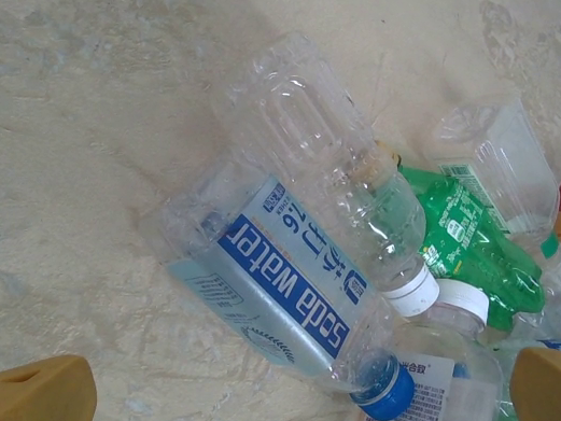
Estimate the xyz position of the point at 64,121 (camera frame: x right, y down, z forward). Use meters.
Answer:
(-0.098, -0.041, 0.193)

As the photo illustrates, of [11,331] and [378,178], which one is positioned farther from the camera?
[378,178]

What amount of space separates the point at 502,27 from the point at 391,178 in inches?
12.34

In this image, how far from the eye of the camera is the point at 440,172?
0.28 m

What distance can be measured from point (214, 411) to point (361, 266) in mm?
102

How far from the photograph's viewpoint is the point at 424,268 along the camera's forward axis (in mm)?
231

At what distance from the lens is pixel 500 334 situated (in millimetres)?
323

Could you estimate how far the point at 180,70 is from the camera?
0.23 metres

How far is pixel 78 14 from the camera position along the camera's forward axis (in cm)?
20.4

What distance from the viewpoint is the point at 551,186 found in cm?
29.3

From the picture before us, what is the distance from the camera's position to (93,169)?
19.6cm

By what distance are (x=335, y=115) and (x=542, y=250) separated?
0.22m

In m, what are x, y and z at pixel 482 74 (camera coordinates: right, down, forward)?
(0.187, -0.125, 0.381)

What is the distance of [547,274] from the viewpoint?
0.31m

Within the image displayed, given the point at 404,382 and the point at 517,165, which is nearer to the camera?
the point at 404,382

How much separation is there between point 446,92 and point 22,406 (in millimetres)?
355

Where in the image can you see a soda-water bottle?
(278,295)

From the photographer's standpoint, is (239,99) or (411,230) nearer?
(239,99)
